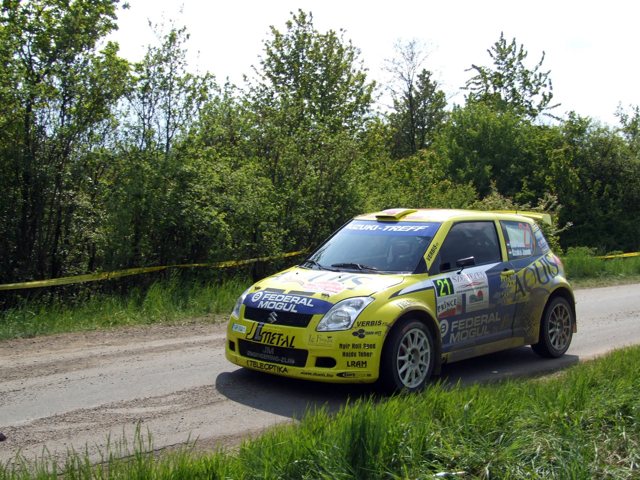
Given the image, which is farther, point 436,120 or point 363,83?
point 436,120

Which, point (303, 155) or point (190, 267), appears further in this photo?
point (303, 155)

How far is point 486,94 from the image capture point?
48248mm

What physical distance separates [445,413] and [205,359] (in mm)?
3674

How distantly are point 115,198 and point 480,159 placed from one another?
25747mm

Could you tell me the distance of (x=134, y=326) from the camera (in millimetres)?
10000

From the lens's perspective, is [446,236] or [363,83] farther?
[363,83]

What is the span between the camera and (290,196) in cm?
1524

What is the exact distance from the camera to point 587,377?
586 centimetres

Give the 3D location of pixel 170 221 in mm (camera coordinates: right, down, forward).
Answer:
(-2876, -347, 12477)

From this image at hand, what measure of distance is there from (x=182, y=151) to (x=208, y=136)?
5.80 feet

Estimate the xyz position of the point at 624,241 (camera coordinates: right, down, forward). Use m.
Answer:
(15.37, 0.09, 32.18)

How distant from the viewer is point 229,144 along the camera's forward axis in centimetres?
1592

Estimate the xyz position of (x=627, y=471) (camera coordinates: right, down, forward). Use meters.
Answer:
(2.09, 1.57, 4.34)

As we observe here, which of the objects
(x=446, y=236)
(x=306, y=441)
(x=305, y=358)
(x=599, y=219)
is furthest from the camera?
(x=599, y=219)

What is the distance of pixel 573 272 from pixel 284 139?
29.8 feet

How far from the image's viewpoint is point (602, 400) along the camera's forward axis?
17.8 feet

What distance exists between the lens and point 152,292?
1137cm

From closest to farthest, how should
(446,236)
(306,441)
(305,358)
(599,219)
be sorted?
(306,441) < (305,358) < (446,236) < (599,219)

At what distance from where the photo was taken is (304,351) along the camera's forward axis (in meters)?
6.02

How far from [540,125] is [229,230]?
1196 inches

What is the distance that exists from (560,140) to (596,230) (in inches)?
203

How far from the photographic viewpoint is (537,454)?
4434 millimetres
